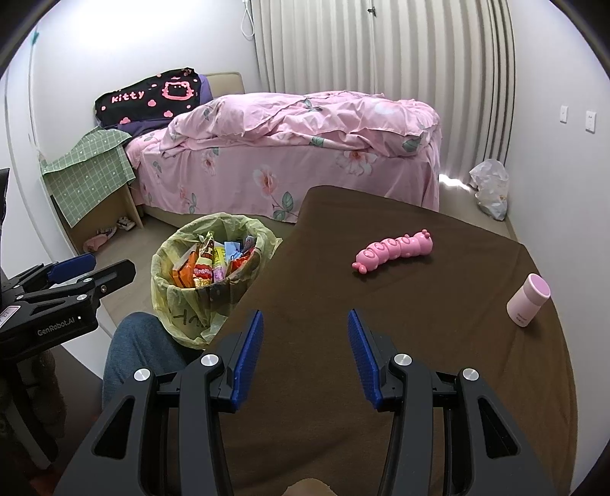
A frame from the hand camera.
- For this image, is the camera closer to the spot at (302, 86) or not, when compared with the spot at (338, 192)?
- no
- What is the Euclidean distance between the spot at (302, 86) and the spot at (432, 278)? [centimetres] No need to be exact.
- 261cm
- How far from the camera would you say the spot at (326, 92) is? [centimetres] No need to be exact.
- 127cm
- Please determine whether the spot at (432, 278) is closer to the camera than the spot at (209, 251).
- yes
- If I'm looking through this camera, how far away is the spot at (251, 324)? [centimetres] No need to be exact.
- 10cm
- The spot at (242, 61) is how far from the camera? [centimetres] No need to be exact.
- 196cm
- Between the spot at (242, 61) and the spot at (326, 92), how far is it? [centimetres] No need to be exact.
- 162cm
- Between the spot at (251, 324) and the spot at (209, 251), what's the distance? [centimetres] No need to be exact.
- 33cm
